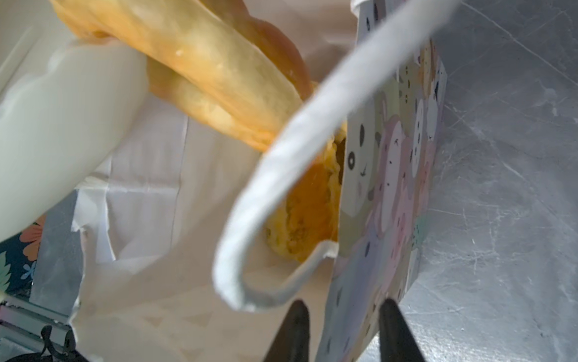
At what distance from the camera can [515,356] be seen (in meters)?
0.30

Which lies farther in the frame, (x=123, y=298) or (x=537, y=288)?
(x=537, y=288)

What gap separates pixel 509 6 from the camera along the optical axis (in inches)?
11.76

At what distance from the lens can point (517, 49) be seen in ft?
0.97

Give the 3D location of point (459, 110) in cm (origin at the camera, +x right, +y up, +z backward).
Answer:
(18.2, 6.9, -32.4)

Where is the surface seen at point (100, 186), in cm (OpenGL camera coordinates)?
(-9.1, -0.1, -18.3)

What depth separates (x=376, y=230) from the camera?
142 mm

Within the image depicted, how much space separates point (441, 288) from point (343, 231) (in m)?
0.28

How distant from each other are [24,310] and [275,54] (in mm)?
777

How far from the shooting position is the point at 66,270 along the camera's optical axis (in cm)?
65.9

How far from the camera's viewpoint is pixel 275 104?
12.3 centimetres

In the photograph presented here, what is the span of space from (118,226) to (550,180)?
341mm

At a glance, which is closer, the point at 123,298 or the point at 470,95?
the point at 123,298

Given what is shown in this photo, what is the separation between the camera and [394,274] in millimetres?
201

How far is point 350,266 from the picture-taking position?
0.382 feet

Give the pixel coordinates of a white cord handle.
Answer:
[357, 71]

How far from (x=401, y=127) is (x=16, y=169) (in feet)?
0.49

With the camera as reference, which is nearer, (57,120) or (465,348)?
(57,120)
